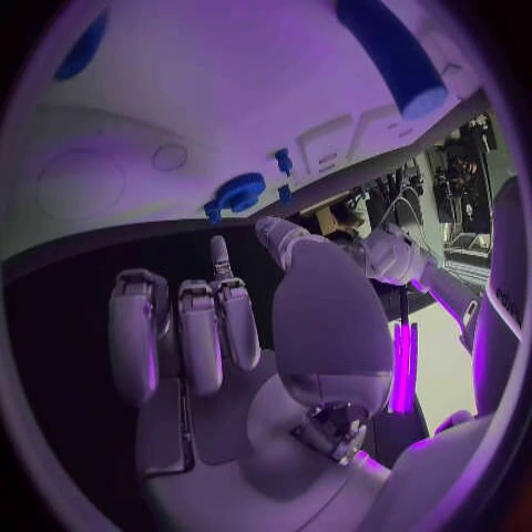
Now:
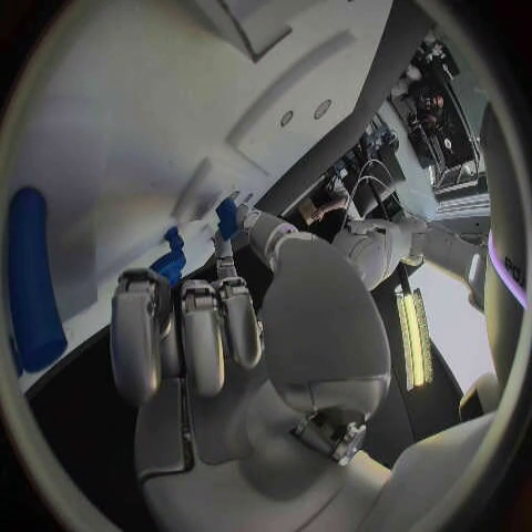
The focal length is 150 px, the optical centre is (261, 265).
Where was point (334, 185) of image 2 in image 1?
[356, 204]
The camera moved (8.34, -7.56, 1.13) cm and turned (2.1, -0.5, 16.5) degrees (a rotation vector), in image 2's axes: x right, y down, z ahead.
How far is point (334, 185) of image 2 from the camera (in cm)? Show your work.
Same point in image 1: (356, 204)
Lens distortion: too large to triangulate
Depth: about 128.2 cm
